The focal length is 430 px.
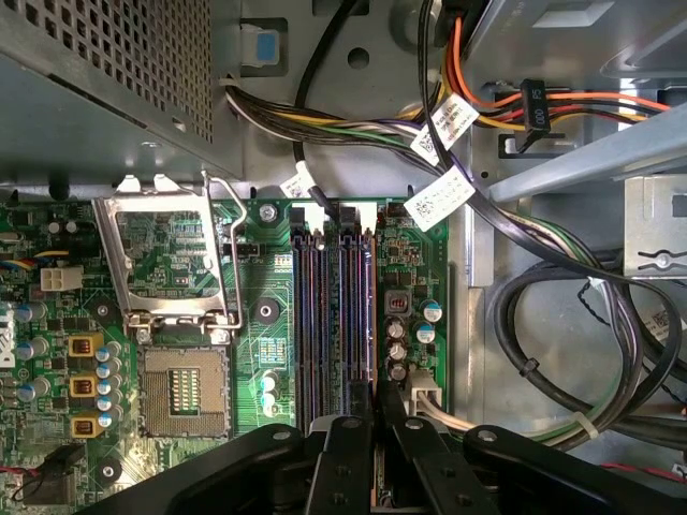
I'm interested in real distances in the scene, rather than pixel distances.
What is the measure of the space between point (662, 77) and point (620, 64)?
2.8cm

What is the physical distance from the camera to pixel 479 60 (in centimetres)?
15.5

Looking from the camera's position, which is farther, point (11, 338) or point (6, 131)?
point (11, 338)

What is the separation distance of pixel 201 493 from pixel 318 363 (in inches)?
3.83

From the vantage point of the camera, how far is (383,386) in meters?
0.157

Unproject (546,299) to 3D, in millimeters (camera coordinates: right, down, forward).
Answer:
(97, 18, 201)

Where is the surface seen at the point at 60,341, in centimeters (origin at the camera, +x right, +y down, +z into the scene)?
(-13.0, 3.7, 19.3)

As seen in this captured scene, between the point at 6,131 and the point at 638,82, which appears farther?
the point at 638,82

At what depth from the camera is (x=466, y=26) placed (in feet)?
0.456

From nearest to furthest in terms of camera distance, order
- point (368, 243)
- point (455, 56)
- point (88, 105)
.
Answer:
point (88, 105) < point (455, 56) < point (368, 243)

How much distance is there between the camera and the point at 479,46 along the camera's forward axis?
143 mm

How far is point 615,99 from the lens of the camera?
0.172 metres

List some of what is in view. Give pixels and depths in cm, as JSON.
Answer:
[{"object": "empty processor socket", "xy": [184, 392], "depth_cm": 19.2}]

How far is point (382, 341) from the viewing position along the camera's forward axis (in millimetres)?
183

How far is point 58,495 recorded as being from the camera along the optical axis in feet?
0.642

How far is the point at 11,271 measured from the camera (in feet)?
0.630

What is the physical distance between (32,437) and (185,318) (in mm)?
95

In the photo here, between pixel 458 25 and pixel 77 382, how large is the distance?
0.690 ft
